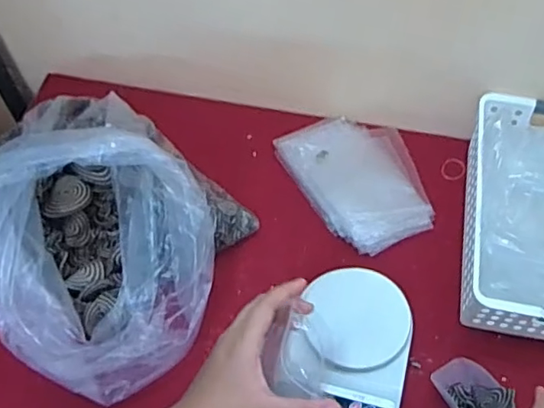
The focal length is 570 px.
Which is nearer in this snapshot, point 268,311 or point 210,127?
point 268,311

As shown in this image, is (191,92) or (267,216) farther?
(191,92)

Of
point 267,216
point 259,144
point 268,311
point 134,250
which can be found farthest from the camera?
point 259,144

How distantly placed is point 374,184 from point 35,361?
419 millimetres

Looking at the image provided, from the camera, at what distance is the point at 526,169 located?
2.196 ft

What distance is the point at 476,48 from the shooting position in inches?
27.28

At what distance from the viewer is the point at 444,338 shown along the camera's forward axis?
601 millimetres

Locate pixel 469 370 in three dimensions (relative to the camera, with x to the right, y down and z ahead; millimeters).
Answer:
(208, 175, 565)

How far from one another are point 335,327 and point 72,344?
0.832ft

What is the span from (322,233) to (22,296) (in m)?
0.326

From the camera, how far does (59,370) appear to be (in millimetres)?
531

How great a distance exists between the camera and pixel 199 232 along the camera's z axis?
59.2 cm

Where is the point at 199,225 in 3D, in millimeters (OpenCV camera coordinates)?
(-72, 25, 592)

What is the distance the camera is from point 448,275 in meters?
0.650

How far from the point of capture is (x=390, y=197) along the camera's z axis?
689mm

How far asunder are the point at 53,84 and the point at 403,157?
482mm

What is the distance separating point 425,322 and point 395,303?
0.171ft

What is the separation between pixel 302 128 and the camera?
0.778 metres

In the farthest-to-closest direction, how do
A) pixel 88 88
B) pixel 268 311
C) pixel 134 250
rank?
pixel 88 88
pixel 134 250
pixel 268 311

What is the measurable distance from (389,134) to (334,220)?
15.1 cm

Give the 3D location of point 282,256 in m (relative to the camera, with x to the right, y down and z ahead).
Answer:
(0.013, 0.063, 0.665)

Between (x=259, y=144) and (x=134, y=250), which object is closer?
(x=134, y=250)

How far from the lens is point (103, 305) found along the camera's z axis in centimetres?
59.9
